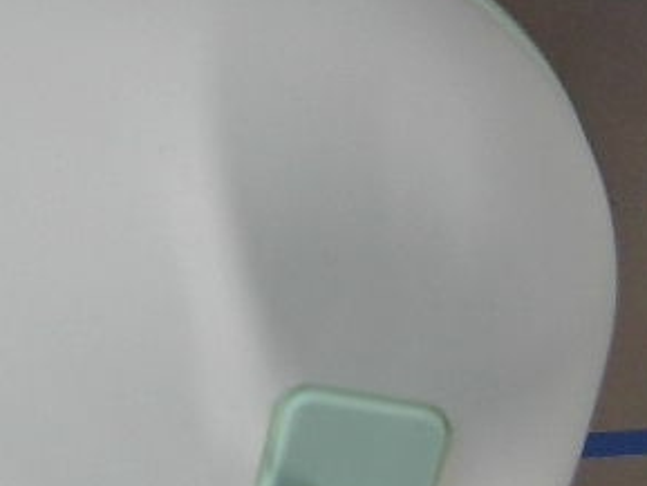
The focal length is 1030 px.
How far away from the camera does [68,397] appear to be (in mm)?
153

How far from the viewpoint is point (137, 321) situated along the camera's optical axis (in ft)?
0.485

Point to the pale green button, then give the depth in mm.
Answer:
(370, 464), 157 mm

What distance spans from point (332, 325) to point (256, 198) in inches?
0.86

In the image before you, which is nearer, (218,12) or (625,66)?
(218,12)

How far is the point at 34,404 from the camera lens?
0.504 feet

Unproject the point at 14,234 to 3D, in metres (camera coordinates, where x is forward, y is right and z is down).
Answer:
(0.143, -0.044, -0.001)

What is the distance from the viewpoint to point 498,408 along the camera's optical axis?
0.159 metres

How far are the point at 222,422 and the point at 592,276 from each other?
5.9cm

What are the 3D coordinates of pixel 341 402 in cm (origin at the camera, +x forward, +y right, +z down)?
(15.3, 0.2, 2.3)

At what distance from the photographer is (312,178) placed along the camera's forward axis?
14.1cm

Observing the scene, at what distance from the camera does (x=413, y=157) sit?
0.470ft

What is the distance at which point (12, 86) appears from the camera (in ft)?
0.451

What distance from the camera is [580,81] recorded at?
320 mm

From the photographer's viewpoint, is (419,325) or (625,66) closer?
(419,325)

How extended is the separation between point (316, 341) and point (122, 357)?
0.093 ft

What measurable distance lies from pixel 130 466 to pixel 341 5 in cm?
7.6
